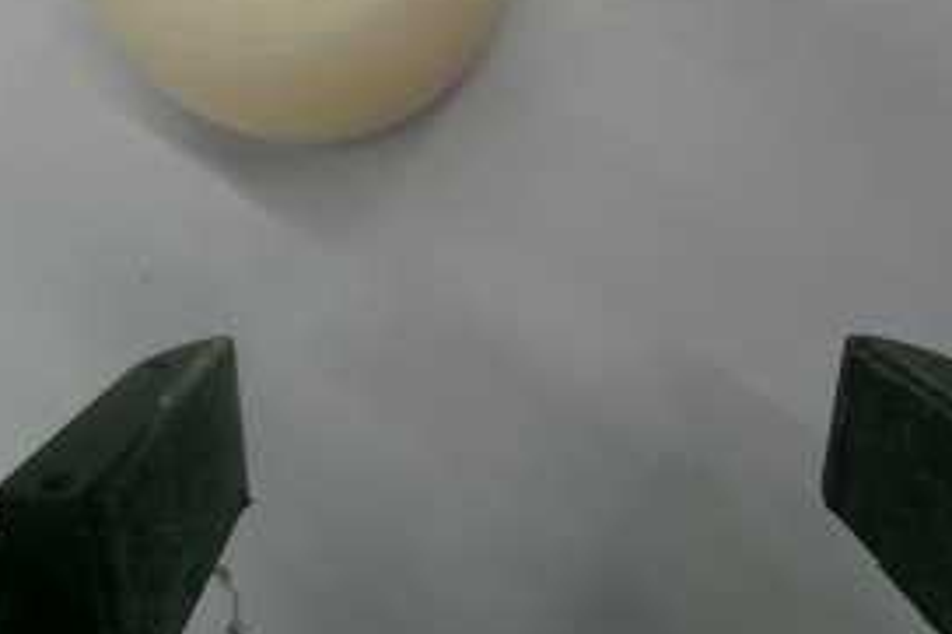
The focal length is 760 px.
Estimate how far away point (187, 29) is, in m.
0.099
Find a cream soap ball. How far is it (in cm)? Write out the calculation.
Location: (302, 26)
Edges: (110, 31), (488, 31)
Apparent size = 488 - 110 = 378 px
True size ≈ 5.2 cm
Distance = focal length × true size / apparent size = 760 × 5.2 / 378 = 10.5 cm
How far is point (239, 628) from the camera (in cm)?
12.5
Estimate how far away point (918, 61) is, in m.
0.122
